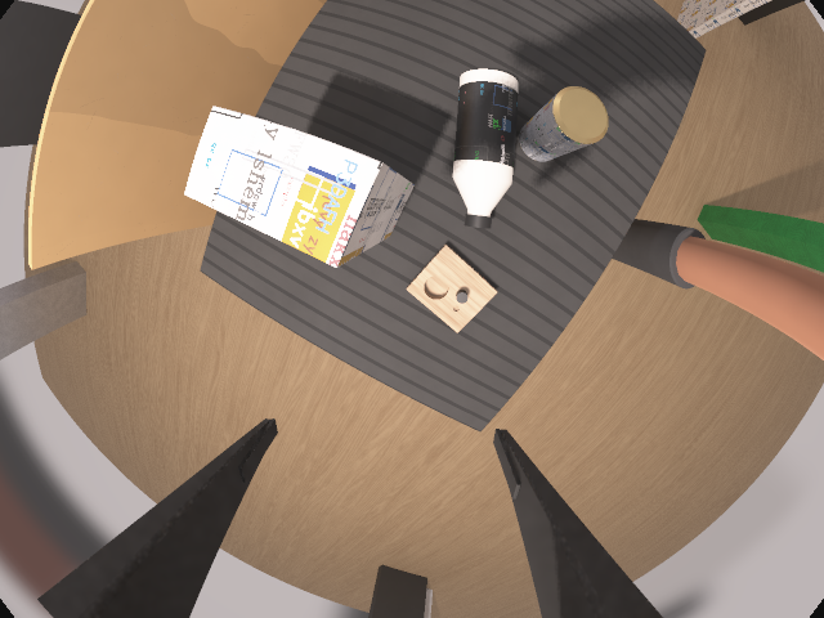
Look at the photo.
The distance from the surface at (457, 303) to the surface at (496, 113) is 22.4cm.
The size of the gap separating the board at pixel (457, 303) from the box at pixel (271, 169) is 5.7cm.
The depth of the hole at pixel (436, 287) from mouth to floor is 1.2cm.
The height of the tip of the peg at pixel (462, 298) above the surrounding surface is 1.3cm.
